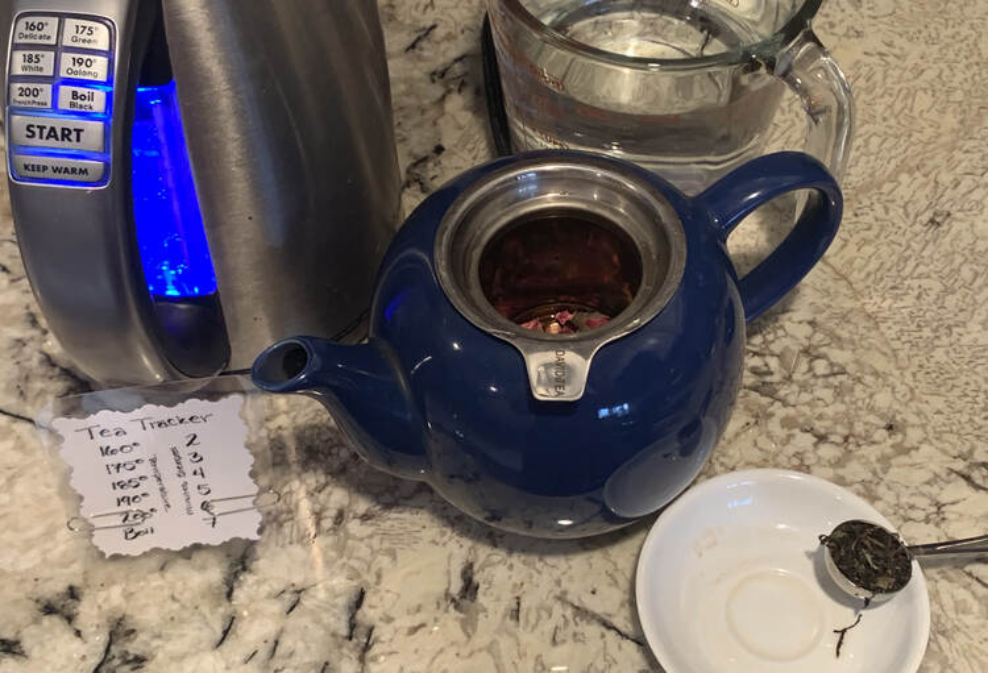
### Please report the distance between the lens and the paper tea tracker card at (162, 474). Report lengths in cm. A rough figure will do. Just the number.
53

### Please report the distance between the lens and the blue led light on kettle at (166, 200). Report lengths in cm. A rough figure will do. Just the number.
53

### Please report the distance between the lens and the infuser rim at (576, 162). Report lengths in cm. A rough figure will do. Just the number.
51

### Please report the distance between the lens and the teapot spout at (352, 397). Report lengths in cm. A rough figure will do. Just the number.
49

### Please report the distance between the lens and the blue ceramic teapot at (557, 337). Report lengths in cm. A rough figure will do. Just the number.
47

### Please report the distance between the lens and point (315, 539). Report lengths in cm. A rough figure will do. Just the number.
56

